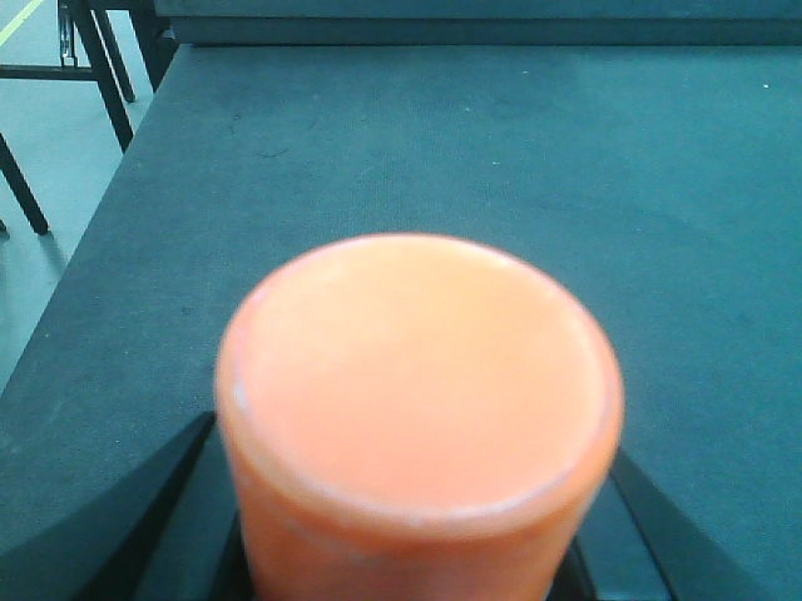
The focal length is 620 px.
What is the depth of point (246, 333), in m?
0.083
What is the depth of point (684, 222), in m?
0.617
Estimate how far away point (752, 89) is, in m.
0.805
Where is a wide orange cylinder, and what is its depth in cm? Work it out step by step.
Pixel: (420, 376)
Endpoints: (218, 416), (623, 416)
Apparent size = 623 - 218 = 405 px
Real size: about 4.9 cm
Depth = focal length * real size / apparent size = 620 * 4.9 / 405 = 7.5 cm
